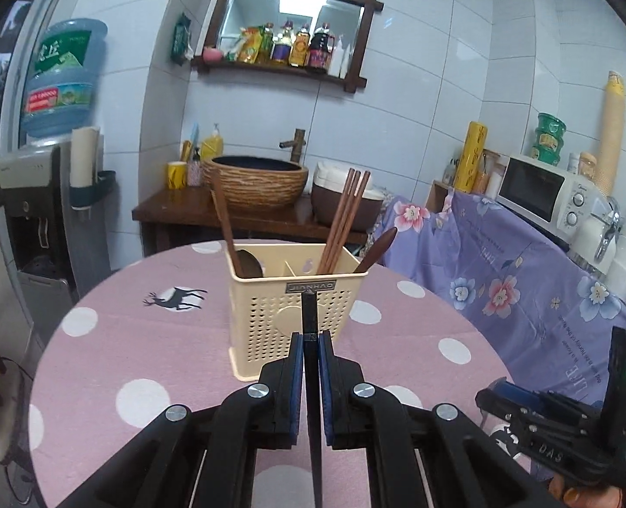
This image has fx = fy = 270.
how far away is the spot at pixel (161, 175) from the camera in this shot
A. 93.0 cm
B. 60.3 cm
A
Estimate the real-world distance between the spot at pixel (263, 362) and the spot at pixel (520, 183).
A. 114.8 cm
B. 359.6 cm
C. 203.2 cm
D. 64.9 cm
A
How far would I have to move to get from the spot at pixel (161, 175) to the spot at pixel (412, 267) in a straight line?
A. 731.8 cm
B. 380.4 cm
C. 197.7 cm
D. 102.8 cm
D
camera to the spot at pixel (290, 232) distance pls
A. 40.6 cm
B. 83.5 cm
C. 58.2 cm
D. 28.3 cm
B
